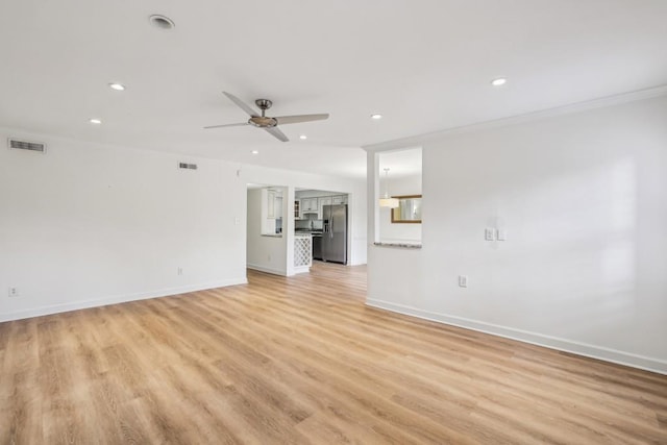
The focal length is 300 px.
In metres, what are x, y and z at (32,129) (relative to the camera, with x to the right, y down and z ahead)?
(-3.85, -1.19, 3.83)

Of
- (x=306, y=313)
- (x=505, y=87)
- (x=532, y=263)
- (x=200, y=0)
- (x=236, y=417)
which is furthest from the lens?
(x=306, y=313)

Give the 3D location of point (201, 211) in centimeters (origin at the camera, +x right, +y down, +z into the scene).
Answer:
(-243, -21, 552)

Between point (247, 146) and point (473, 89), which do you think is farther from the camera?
point (247, 146)

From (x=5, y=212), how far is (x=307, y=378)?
4412 millimetres

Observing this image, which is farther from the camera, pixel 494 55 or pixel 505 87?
pixel 505 87

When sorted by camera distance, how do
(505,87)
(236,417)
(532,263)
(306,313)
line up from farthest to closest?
(306,313) → (532,263) → (505,87) → (236,417)

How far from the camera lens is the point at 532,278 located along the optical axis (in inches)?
127

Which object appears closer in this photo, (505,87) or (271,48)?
(271,48)

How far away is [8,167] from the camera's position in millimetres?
3830

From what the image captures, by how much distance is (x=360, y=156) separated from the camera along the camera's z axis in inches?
214

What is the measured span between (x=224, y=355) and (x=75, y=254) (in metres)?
3.13

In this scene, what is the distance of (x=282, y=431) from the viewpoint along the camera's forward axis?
71.9 inches

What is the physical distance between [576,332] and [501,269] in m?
0.87

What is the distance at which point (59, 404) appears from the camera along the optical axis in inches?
81.8

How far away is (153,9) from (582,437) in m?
3.50

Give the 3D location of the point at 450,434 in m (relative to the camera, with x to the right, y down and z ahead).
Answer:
(0.71, 1.28, 1.81)

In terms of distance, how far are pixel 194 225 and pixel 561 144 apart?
546 centimetres

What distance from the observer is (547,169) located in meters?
3.13

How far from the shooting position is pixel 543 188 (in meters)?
3.15

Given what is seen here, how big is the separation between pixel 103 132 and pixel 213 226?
7.44ft

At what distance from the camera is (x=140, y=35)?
1893mm

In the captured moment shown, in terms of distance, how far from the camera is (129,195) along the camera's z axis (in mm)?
4719
